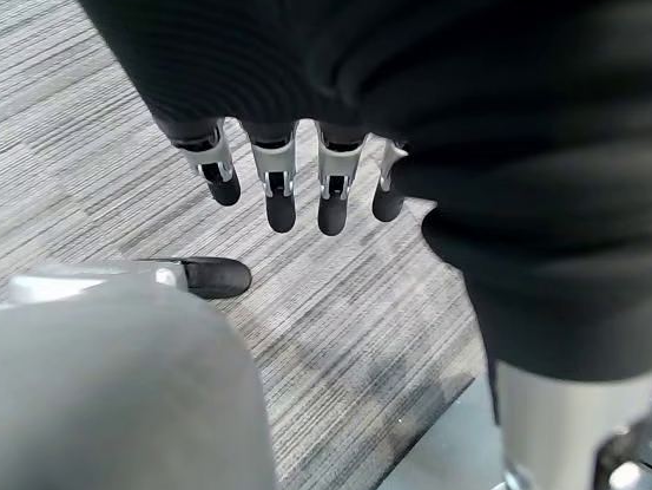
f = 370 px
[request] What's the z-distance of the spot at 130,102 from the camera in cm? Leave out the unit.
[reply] 52.6
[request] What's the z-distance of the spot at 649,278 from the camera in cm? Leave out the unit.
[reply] 4.6
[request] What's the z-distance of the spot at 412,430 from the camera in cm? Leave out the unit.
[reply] 59.3
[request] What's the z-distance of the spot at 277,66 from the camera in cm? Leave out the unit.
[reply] 6.9
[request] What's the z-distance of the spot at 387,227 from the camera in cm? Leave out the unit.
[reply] 63.9
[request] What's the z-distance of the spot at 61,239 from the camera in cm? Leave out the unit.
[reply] 47.0
